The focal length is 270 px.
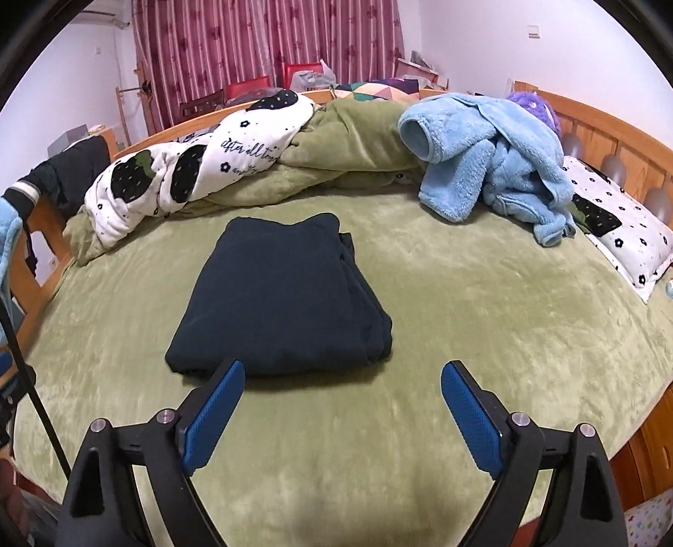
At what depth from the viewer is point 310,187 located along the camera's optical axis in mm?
720

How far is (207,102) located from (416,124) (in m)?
2.15

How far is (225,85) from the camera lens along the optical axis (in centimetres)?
172.4

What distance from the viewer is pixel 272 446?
0.24 m

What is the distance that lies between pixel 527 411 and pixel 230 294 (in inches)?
16.15

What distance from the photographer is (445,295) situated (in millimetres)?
380

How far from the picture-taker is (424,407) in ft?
0.84

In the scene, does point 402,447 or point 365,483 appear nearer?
point 365,483

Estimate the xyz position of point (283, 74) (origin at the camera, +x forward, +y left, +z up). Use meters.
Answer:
(1.759, 0.454, 1.687)

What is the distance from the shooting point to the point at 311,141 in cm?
59.3

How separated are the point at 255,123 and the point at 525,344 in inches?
28.88

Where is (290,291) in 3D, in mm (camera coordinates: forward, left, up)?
(336, 59, -23)

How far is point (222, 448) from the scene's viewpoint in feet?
0.76

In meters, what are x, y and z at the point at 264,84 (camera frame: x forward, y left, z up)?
(1.721, 0.596, 1.548)

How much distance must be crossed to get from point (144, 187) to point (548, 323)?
968 millimetres

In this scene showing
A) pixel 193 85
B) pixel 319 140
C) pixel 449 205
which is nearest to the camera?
pixel 449 205

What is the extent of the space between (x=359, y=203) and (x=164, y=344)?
51.8cm

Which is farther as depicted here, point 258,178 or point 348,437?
point 258,178

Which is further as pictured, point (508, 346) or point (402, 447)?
point (508, 346)

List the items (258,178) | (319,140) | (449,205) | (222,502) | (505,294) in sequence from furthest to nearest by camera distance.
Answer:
(258,178), (319,140), (449,205), (505,294), (222,502)

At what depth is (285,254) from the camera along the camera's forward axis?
15.92 inches

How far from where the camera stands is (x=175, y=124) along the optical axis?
182.2 cm

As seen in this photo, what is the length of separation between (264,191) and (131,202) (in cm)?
40.2
